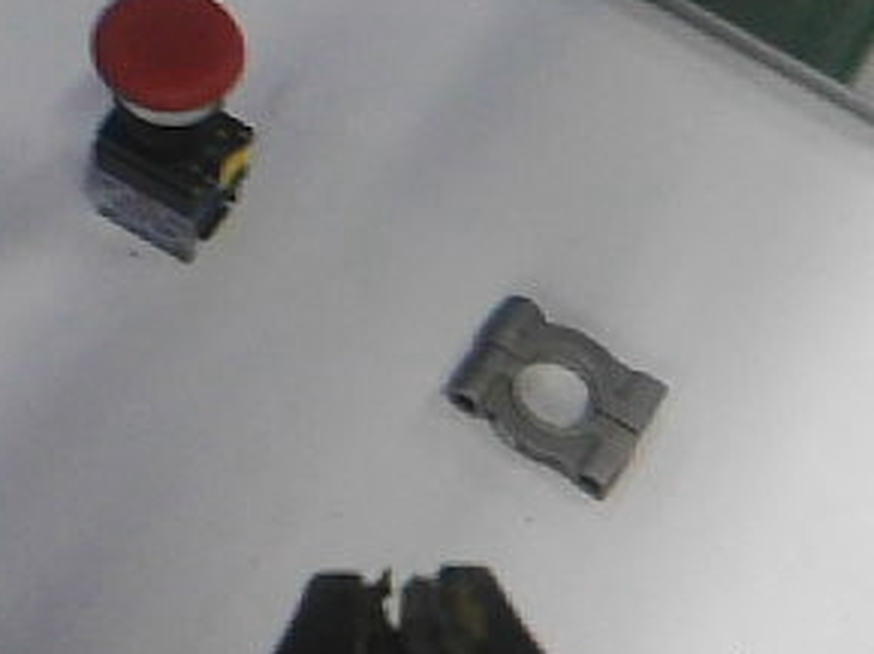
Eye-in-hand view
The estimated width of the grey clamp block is 5 centimeters.
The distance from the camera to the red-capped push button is 35 centimeters.
